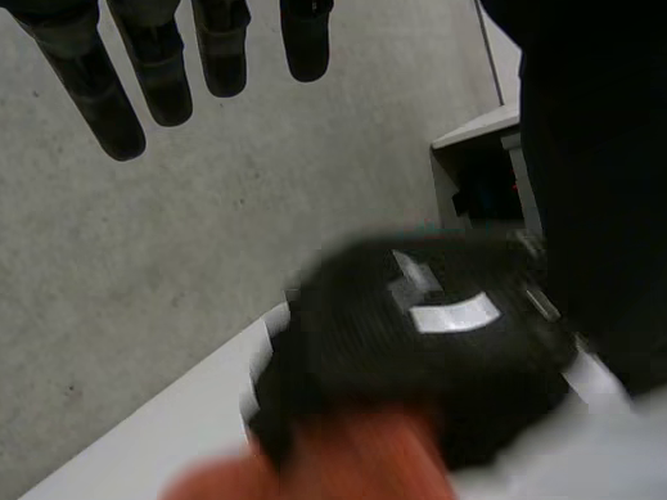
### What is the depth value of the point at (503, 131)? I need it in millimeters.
roughly 1677 mm

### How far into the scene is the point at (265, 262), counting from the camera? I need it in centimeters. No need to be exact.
roughly 97 cm

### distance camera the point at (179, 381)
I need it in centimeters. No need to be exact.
roughly 75 cm

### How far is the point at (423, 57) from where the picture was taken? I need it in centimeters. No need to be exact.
roughly 185 cm

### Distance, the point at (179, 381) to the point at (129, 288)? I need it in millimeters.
roughly 158 mm

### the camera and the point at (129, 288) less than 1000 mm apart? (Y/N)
Y

